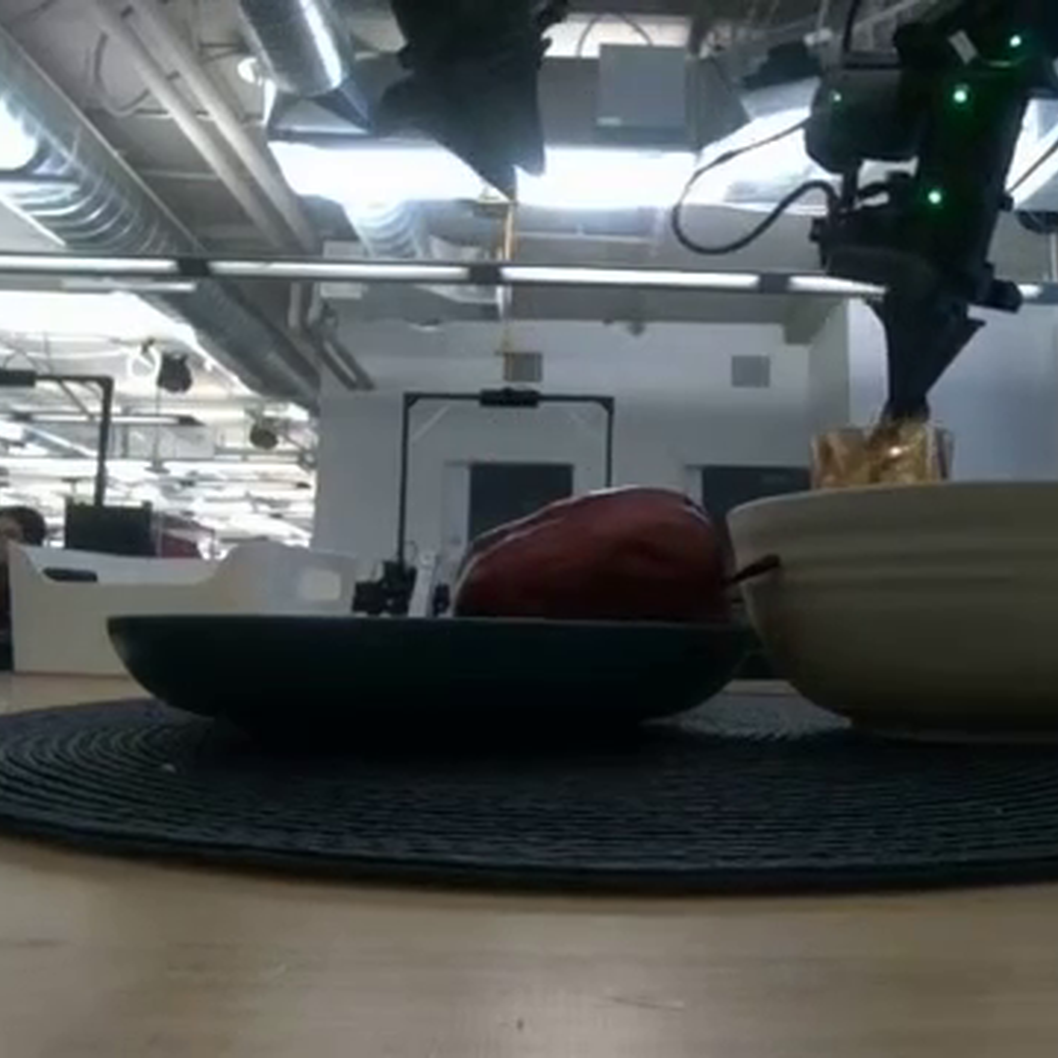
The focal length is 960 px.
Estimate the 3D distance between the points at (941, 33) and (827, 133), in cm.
8.9
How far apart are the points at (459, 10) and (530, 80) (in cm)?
5.4
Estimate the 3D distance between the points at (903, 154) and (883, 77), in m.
0.05
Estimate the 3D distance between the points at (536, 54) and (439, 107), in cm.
7.0
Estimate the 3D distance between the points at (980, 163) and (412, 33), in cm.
34.4
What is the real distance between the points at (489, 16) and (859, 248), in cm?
24.1
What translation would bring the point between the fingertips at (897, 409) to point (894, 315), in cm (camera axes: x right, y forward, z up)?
-1.1, -2.8, 5.7
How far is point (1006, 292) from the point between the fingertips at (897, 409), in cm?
10.7
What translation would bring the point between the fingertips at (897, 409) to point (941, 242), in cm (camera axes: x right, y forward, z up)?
0.9, -5.8, 9.6
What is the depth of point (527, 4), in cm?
49.6
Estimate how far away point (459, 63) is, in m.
0.58
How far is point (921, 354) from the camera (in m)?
0.61
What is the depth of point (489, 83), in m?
0.55
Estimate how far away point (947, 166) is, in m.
0.58
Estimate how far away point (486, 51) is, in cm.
54.4
